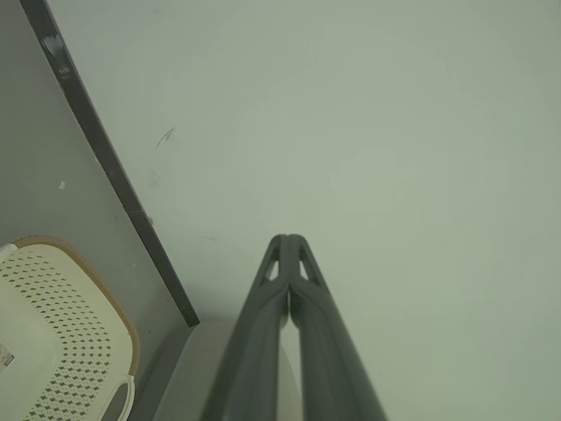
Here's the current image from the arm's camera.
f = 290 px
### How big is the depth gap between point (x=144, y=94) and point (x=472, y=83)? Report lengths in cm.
9.3 cm

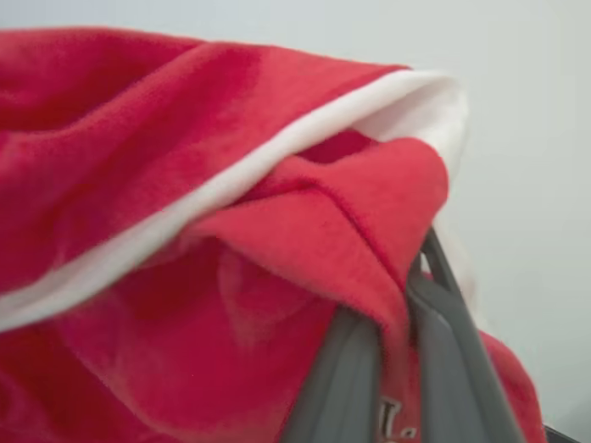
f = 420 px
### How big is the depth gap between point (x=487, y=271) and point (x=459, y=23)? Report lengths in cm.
8.7 cm

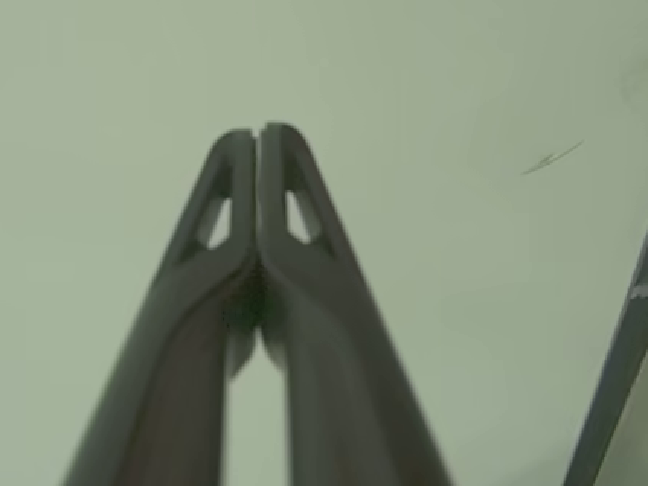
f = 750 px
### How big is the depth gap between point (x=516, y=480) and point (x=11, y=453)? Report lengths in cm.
28.8 cm

